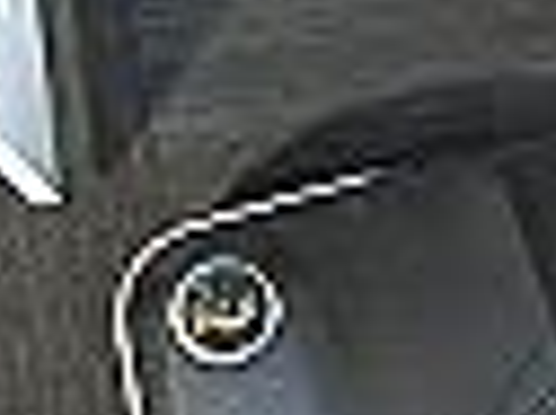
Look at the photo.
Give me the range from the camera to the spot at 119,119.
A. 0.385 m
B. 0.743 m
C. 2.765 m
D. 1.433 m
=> B.
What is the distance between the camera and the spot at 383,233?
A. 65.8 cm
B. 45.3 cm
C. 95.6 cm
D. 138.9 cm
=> B.
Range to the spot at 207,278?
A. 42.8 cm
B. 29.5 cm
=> A.
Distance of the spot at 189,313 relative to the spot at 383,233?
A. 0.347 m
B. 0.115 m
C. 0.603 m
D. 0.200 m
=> B.
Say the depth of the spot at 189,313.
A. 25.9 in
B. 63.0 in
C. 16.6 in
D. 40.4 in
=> C.
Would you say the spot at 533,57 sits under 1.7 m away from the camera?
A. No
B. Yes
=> B.
